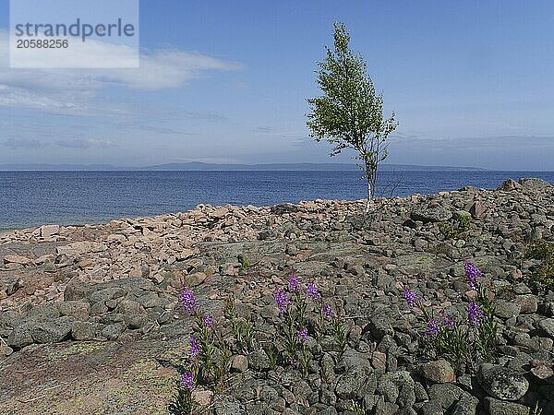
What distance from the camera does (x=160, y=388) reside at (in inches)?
195

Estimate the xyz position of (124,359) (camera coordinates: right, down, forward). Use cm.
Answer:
(-176, 175, 562)

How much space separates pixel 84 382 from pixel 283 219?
11.5 meters

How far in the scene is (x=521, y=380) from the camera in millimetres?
3969

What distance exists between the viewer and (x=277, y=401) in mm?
4582

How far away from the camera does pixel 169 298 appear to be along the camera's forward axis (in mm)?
7727

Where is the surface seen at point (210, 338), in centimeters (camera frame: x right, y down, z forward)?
(-79, 156, 579)

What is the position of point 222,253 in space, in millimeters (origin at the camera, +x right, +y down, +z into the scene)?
(-1200, 998, 10656)

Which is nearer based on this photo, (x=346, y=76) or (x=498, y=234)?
(x=498, y=234)

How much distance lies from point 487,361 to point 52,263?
1060 cm

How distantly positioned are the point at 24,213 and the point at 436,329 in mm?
37382

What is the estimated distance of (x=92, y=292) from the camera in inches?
316

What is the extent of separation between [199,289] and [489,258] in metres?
5.17

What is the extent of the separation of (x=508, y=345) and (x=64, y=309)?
19.2 ft

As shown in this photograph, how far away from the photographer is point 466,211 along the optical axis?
11.7 m

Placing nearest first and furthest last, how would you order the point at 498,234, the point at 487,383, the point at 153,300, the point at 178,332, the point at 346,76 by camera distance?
the point at 487,383 → the point at 178,332 → the point at 153,300 → the point at 498,234 → the point at 346,76

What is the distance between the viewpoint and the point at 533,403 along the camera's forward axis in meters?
3.88

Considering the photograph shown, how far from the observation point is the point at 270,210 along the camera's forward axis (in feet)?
67.1

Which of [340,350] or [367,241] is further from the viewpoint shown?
[367,241]

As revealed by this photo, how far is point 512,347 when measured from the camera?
493 centimetres

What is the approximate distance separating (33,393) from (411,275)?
18.7ft

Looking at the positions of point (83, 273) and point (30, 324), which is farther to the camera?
point (83, 273)

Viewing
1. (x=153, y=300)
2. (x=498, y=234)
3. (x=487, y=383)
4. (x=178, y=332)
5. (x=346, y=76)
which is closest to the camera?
(x=487, y=383)
